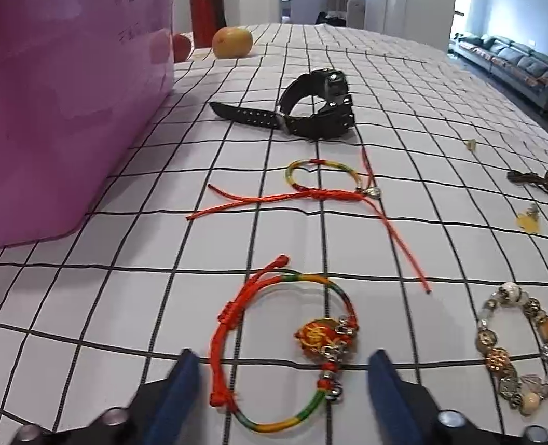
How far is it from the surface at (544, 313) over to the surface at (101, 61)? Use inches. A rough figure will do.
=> 12 inches.
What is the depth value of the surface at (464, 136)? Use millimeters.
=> 295 millimeters.
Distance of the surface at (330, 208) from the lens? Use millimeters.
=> 192 millimeters.
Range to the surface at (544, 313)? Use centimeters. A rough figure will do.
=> 12 centimeters.
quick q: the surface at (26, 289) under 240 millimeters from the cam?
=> Yes.
